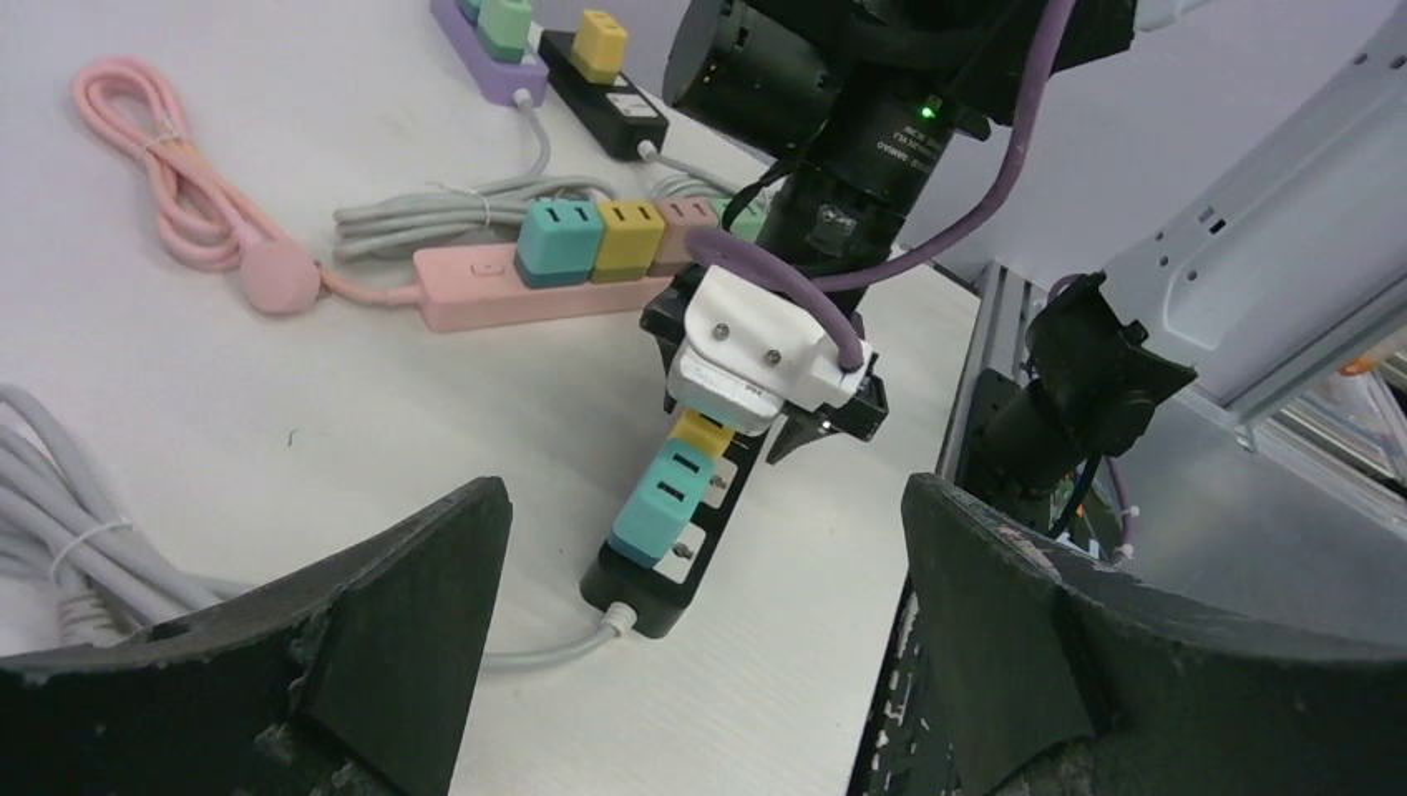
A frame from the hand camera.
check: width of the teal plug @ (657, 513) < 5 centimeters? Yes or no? Yes
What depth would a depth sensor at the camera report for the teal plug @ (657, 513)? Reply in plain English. The z-distance from the camera to the teal plug @ (657, 513) is 29.8 centimeters.
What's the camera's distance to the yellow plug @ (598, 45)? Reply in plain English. The distance from the camera to the yellow plug @ (598, 45) is 58.3 centimeters.
